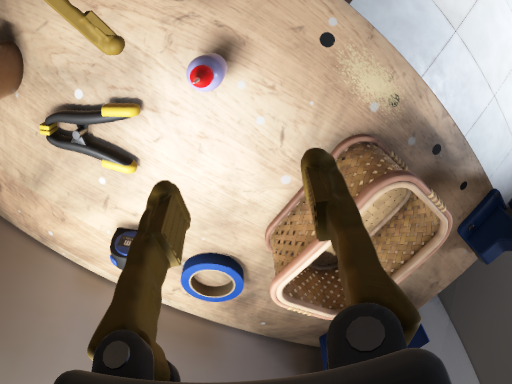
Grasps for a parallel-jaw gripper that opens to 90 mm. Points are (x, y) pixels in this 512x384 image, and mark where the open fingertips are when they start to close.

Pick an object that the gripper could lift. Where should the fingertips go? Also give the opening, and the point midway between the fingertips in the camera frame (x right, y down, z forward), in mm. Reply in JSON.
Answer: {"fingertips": [[176, 271], [199, 274]], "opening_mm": 42, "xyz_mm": [-123, 145, 450]}

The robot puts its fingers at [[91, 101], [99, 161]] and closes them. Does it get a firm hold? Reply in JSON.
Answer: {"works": true}

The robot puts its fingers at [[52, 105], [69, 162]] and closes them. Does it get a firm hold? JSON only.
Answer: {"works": false, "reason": "off_balance"}

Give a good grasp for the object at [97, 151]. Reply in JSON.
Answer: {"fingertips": [[88, 100], [99, 162]]}

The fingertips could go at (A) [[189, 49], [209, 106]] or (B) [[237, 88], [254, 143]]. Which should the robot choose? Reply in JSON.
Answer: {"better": "A", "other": "misses"}

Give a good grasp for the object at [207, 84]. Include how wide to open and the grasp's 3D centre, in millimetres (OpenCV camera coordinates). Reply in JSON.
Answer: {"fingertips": [[188, 62], [213, 91]], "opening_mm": 34, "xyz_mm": [-47, -98, 208]}

